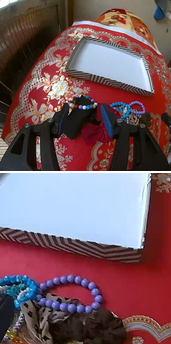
distance from camera to the point at (x=153, y=191)?
about 30.3 cm

distance from camera to the point at (x=155, y=261)?
about 23.9 cm

distance from camera to the chevron-striped tray seen at (x=136, y=193)?
about 30.2 cm

distance from camera to the point at (x=80, y=322)?
about 19.5 cm

